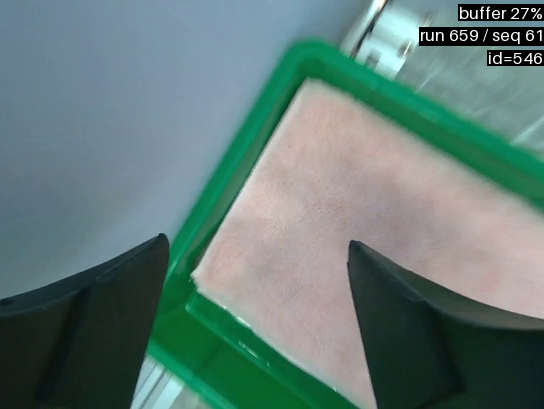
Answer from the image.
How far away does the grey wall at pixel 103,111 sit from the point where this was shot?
12 centimeters.
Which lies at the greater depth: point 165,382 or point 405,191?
Point 165,382.
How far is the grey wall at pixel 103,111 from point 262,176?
14 centimeters.
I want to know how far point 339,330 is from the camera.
24 centimeters.
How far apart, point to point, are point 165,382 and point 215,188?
19 centimeters.
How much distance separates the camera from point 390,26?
25 centimeters.
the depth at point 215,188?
23 centimeters.
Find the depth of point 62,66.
10 centimeters.
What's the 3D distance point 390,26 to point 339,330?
23 centimeters.
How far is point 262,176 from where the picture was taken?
25 centimeters.
